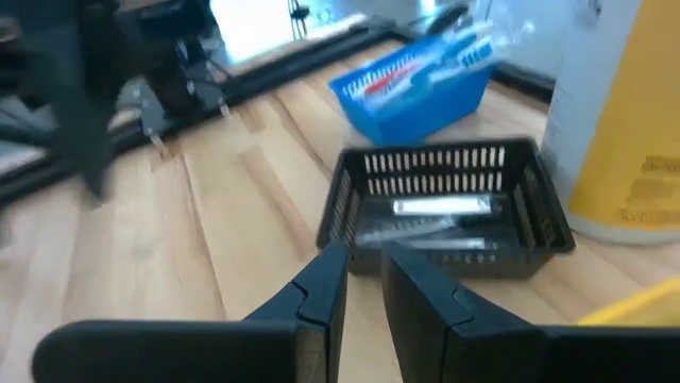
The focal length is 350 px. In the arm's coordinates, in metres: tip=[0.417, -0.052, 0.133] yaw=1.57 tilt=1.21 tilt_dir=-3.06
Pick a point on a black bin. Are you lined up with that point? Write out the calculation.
Black bin: pixel (446, 214)
Going straight down, the gripper lands: below the picture
Error right in the picture ≈ 0.052 m
Error up in the picture ≈ 0.131 m
Picture right, in the arm's axes = (cos(yaw), sin(yaw)) = (cos(1.57), sin(1.57)) = (0.001, 1.000)
Picture up, in the arm's axes = (-sin(yaw), cos(yaw)) = (-1.000, 0.001)
Move = error right × picture right + error up × picture up = 0.052 × (0.001, 1.000) + 0.131 × (-1.000, 0.001) = (-0.131, 0.052) m
Target = tip + move = (0.417, -0.052) + (-0.131, 0.052) = (0.286, 0.000) m
Distance to move = √((-0.131)² + 0.052²) = 0.141 m
Lined up (within 0.02 m)? 0.141 ≥ 0.02, so no
